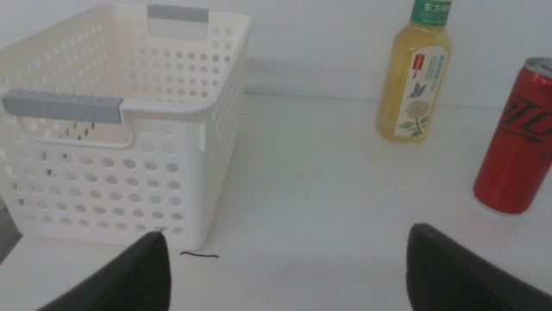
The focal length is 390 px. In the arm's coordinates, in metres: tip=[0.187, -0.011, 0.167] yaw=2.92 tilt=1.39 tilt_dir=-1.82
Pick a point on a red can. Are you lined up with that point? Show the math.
Red can: pixel (514, 168)
Going straight down, the gripper lands: below the picture
Gap right in the picture ≈ 0.235 m
Gap up in the picture ≈ 0.219 m
Picture right, in the arm's axes = (cos(yaw), sin(yaw)) = (cos(2.92), sin(2.92)) = (-0.976, 0.220)
Picture up, in the arm's axes = (-sin(yaw), cos(yaw)) = (-0.220, -0.976)
Move = gap right · picture right + gap up · picture up = 0.235 · (-0.976, 0.220) + 0.219 · (-0.220, -0.976) = (-0.278, -0.162) m
Goal = tip + move = (0.187, -0.011) + (-0.278, -0.162) = (-0.091, -0.173) m
Length of the move = √((-0.278)² + (-0.162)²) = 0.322 m
Lined up (within 0.02 m)? 0.322 ≥ 0.02, so no
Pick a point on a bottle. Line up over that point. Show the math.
Bottle: pixel (423, 44)
Going straight down, the gripper lands: below the picture
Gap right in the picture ≈ 0.171 m
Gap up in the picture ≈ 0.357 m
Picture right, in the arm's axes = (cos(yaw), sin(yaw)) = (cos(2.92), sin(2.92)) = (-0.976, 0.220)
Picture up, in the arm's axes = (-sin(yaw), cos(yaw)) = (-0.220, -0.976)
Move = gap right · picture right + gap up · picture up = 0.171 · (-0.976, 0.220) + 0.357 · (-0.220, -0.976) = (-0.245, -0.311) m
Goal = tip + move = (0.187, -0.011) + (-0.245, -0.311) = (-0.058, -0.322) m
Length of the move = √((-0.245)² + (-0.311)²) = 0.396 m
Lined up before the move (within 0.02 m)? 0.396 ≥ 0.02, so no
